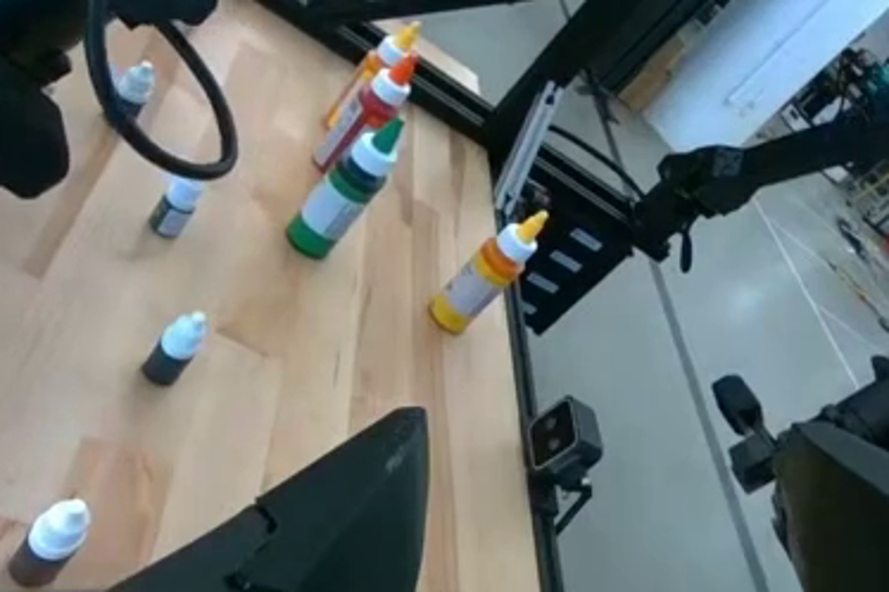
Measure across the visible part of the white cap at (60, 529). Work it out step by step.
Actual size ≈ 2.5 cm
Edges: (36, 554), (86, 504)
Apparent size = √((86 − 36)² + (554 − 504)²) = 71 px
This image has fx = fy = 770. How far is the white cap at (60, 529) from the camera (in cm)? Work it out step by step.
Depth = focal length × actual size ÷ apparent size = 770 × 2.5 ÷ 71 = 27.1 cm
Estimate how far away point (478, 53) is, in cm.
96.5
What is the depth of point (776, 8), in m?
3.507
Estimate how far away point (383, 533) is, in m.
0.081
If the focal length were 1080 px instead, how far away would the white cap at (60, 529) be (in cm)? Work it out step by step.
Depth = focal length × actual size ÷ apparent size = 1080 × 2.5 ÷ 71 = 38.0 cm
